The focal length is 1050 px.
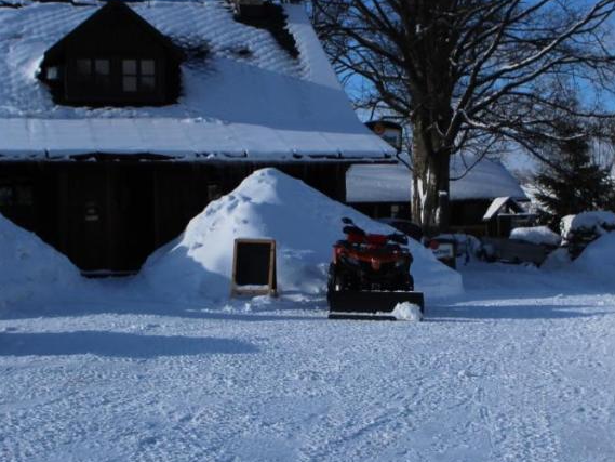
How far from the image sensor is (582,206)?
41186 millimetres

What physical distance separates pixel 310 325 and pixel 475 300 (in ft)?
16.3

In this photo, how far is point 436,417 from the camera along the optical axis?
7475 mm

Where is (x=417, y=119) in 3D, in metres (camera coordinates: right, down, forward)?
(3.19, -3.20, 30.62)

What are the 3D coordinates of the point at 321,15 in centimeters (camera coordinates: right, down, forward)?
(41, -618, 3076)

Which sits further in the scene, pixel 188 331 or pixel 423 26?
pixel 423 26

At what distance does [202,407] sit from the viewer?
25.2 ft

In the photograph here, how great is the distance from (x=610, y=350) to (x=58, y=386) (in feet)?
19.2

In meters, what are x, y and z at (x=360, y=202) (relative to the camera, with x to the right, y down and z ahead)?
(2.67, -1.39, 53.02)

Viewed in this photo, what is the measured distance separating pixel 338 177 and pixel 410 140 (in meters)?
10.9

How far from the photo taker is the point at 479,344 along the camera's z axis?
11.4 m

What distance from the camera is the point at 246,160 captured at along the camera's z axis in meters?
21.7

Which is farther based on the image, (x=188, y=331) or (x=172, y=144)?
(x=172, y=144)

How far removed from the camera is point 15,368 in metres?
9.30

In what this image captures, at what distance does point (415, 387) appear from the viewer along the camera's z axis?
8.64 metres

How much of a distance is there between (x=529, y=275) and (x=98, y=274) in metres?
9.77

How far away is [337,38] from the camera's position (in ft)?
101

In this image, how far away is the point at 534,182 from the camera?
143 ft

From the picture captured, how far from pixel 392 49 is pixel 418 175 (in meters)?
3.79

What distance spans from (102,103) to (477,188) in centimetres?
3527

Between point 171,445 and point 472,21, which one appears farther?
point 472,21

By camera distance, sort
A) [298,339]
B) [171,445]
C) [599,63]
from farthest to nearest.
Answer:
1. [599,63]
2. [298,339]
3. [171,445]

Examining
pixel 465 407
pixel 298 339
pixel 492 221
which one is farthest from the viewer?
pixel 492 221
